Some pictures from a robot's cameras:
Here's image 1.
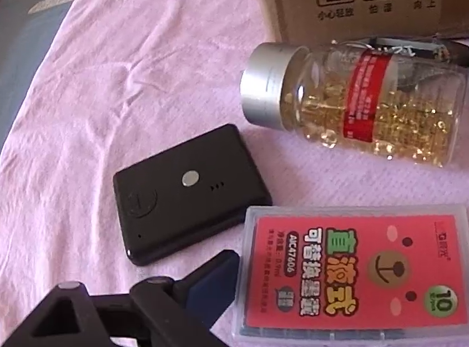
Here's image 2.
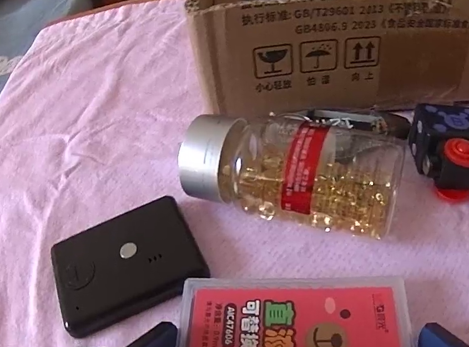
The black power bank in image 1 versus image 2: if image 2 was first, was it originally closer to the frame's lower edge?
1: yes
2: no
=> 1: yes
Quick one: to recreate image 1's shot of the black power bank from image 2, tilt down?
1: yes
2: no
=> 1: yes
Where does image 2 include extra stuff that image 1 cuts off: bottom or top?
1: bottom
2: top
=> 2: top
